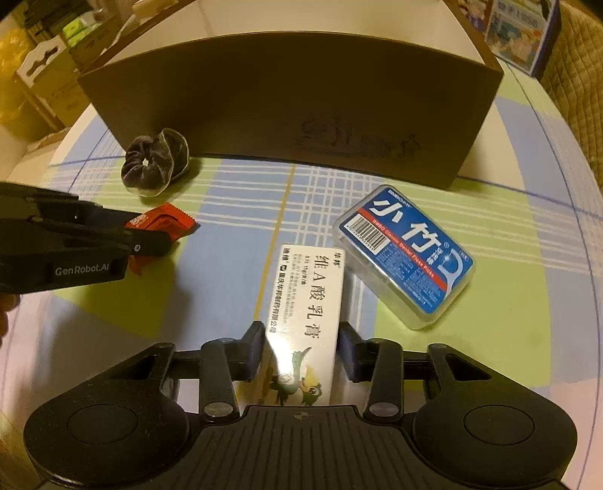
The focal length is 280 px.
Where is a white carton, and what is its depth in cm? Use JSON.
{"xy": [302, 323], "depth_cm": 13.2}
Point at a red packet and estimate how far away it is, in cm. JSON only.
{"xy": [166, 218], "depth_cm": 19.9}
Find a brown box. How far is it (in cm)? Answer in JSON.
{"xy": [325, 82], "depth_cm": 14.8}
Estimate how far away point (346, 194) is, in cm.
21.5
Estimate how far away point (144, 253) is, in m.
0.18
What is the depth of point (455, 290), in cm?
14.6
